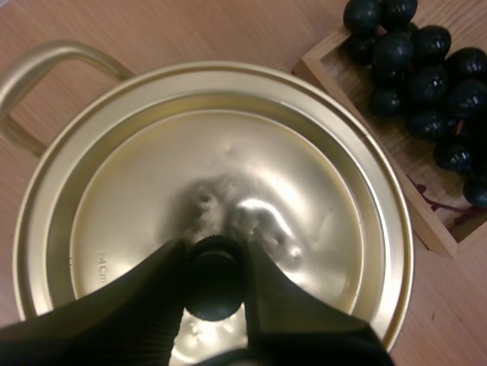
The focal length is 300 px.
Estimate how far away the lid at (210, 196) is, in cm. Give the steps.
Actual span ≈ 16.0 cm
Edges: (31, 181), (407, 213)
Span in pixels = sqrt((407 - 31)^2 + (213 - 181)^2) = 377 px
Depth = focal length * actual span / span in pixels = 300 * 16.0 / 377 = 12.7 cm
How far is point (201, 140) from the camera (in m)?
0.127
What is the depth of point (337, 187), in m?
0.132
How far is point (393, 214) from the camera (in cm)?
13.1
